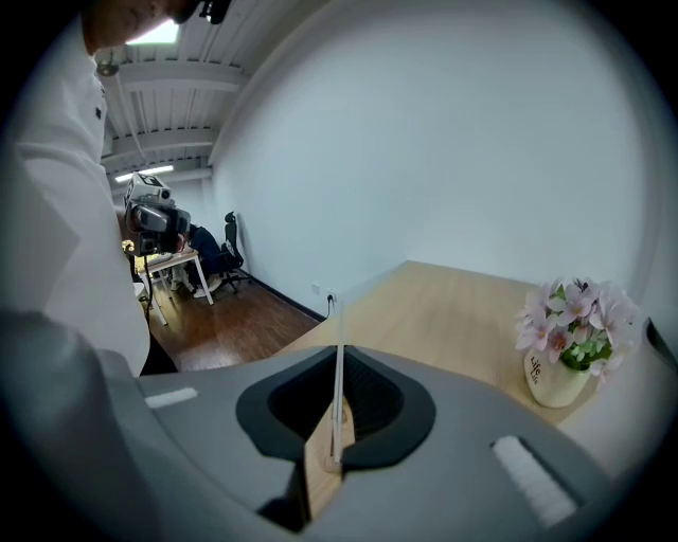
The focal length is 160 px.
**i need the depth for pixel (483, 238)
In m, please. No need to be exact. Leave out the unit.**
0.51

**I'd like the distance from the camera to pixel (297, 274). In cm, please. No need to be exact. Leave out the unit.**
152

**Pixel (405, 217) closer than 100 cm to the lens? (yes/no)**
Yes

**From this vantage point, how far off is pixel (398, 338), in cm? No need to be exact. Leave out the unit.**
31

